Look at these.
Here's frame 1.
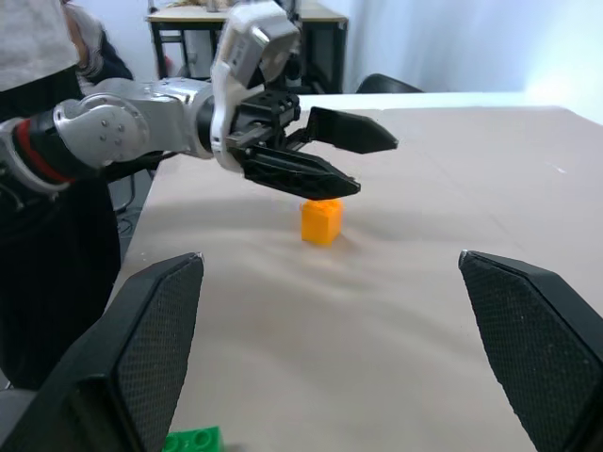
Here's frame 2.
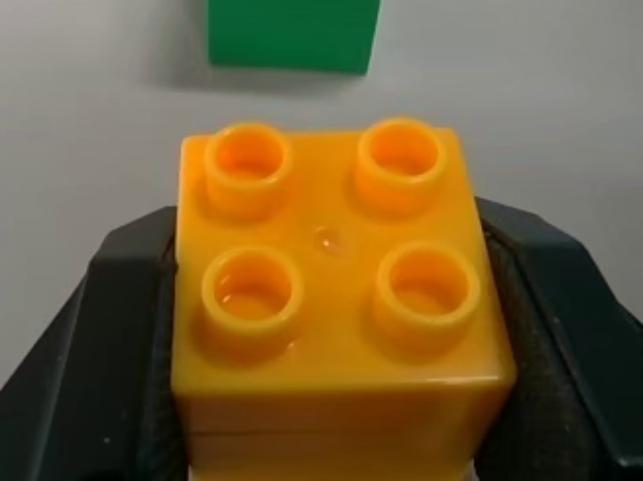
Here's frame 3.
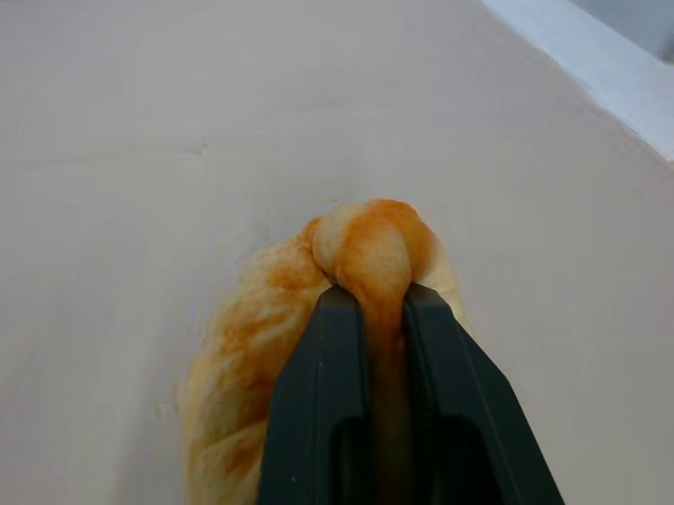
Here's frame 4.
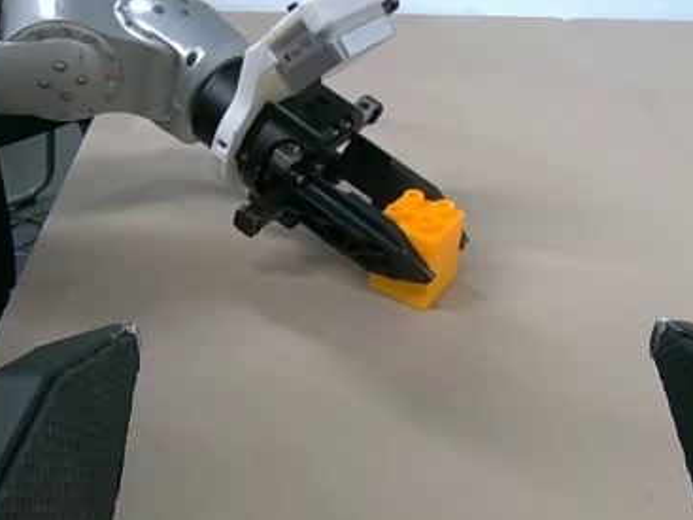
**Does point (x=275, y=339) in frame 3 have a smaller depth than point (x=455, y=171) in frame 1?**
yes

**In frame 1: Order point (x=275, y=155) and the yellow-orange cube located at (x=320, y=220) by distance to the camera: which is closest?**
point (x=275, y=155)

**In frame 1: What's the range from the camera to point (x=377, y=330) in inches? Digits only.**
10.7

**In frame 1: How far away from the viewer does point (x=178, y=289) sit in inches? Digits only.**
3.2

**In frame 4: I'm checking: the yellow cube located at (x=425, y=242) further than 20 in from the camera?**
no

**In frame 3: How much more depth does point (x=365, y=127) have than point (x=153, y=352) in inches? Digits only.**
3.3

